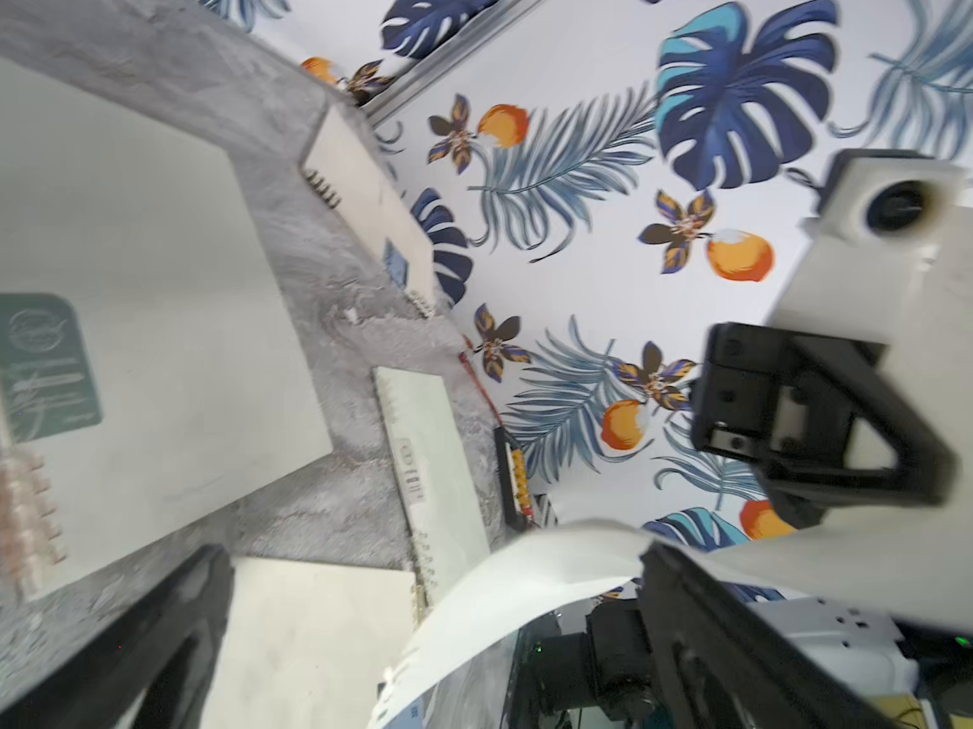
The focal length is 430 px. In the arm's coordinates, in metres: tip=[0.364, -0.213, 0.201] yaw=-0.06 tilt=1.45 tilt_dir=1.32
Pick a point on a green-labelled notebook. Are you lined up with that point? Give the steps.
Green-labelled notebook: pixel (134, 306)
Going straight down, the gripper lands at: (19, 696)
Offset right in the image ≈ -0.053 m (measured parallel to the ground, though from here the point appears right of the landing spot)
Offset up in the image ≈ 0.164 m
Image right, in the arm's axes = (cos(yaw), sin(yaw)) = (cos(-0.06), sin(-0.06)) = (0.998, -0.060)
Image up, in the arm's axes = (-sin(yaw), cos(yaw)) = (0.060, 0.998)
Move = offset right × image right + offset up × image up = -0.053 × (0.998, -0.060) + 0.164 × (0.060, 0.998) = (-0.043, 0.167) m
Target = tip + move = (0.364, -0.213) + (-0.043, 0.167) = (0.321, -0.046) m
Distance to move = √((-0.043)² + 0.167²) = 0.172 m
Lined up (within 0.02 m)? 0.172 ≥ 0.02, so no
